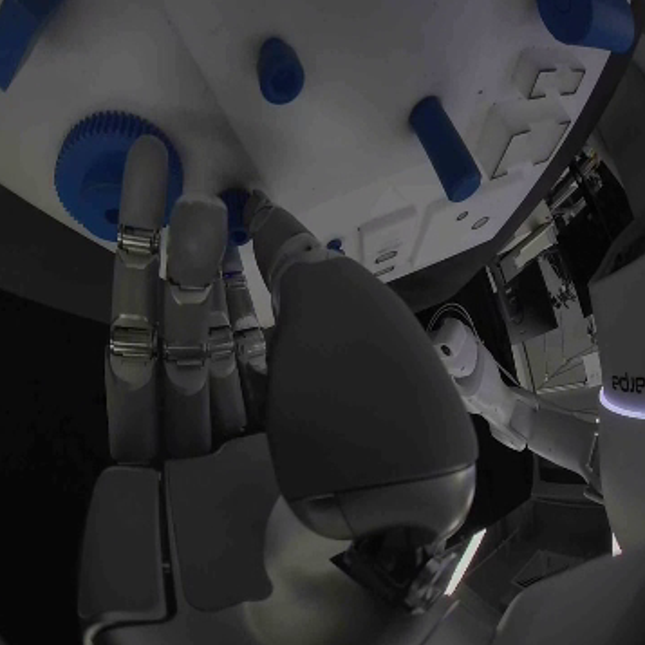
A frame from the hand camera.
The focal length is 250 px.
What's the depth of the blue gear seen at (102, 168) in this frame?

6.0 cm

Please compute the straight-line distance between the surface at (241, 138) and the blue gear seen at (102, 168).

5.9 cm

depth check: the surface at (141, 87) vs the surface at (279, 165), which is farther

the surface at (279, 165)

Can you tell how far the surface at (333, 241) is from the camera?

20.0 cm

